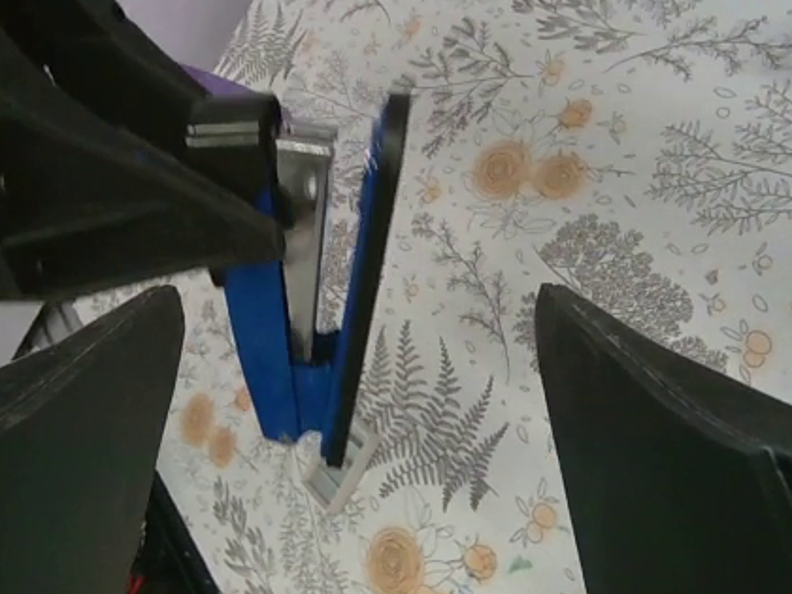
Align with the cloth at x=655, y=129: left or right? Right, no doubt.
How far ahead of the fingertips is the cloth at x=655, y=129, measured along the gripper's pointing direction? 20.8 centimetres.
